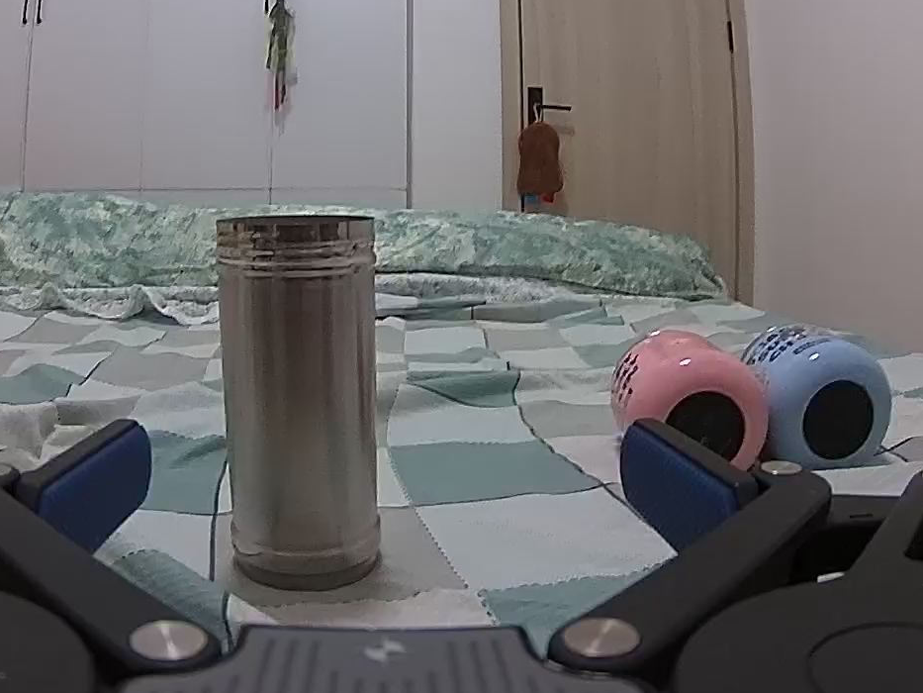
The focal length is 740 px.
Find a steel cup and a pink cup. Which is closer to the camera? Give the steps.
Steel cup: pixel (300, 400), depth ≈ 26.8 cm
Pink cup: pixel (689, 395), depth ≈ 35.4 cm
Depths: 26.8 < 35.4
Answer: steel cup
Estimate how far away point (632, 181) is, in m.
2.372
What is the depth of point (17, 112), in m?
2.256
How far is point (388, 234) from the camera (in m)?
1.173
